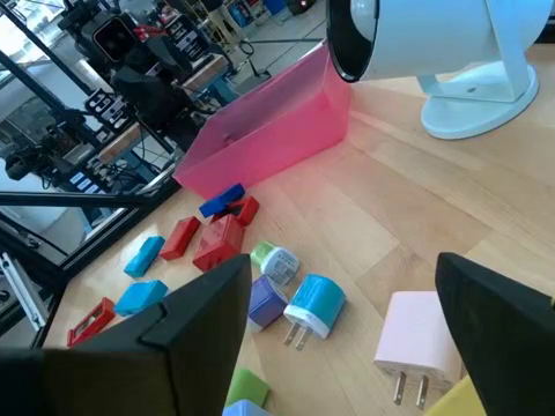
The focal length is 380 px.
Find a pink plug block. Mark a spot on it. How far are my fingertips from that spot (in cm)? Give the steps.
Where the fingertips would meet: pixel (351, 271), depth ≈ 10.9 cm
Pink plug block: pixel (419, 335), depth ≈ 19.4 cm
Forward = object depth - fingertip depth = 19.4 - 10.9 = 8.5 cm
Right of the fingertips ≈ 4.4 cm
Down from the fingertips ≈ 4.8 cm
Straight-line distance = sqrt(forward^2 + right^2 + down^2) = sqrt(8.5^2 + 4.4^2 + 4.8^2) = 10.7 cm
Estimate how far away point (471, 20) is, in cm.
25.8
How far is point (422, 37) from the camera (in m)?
0.257
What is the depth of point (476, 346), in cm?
8.5
